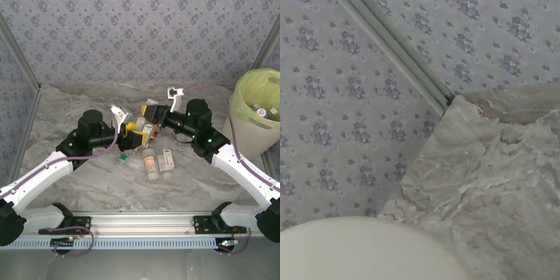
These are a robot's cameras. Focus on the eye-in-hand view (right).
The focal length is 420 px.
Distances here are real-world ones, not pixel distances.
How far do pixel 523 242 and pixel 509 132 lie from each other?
210mm

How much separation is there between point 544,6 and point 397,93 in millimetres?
338

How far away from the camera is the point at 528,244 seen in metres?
0.52

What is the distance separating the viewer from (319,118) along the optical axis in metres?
0.75

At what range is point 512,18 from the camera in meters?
0.66

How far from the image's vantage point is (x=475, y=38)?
0.74 m

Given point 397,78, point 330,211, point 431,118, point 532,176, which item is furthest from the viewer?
point 431,118

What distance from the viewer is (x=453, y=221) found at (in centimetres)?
62.2

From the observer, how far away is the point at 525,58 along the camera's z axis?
719mm

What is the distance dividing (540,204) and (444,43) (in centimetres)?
37.0

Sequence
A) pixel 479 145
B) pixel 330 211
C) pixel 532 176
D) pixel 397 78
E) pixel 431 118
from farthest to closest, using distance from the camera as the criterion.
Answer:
pixel 431 118 > pixel 397 78 > pixel 330 211 > pixel 479 145 > pixel 532 176

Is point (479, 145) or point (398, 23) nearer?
point (479, 145)

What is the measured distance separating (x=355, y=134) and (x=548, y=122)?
34.8 cm

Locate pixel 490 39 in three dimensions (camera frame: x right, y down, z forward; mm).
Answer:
(113, -164, 725)

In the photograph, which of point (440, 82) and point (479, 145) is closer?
point (479, 145)

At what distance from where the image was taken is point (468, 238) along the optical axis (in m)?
0.58

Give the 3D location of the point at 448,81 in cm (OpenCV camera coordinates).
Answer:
(5.4, -12.0, 88.3)

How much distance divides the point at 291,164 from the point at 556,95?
0.45 m

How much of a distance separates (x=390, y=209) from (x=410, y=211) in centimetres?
5.4

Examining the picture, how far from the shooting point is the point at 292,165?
71.9cm

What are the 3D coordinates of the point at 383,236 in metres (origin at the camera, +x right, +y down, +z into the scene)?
(-0.006, 0.016, 0.068)

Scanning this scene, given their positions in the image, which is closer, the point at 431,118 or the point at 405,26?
the point at 405,26

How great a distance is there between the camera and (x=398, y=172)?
34.05 inches
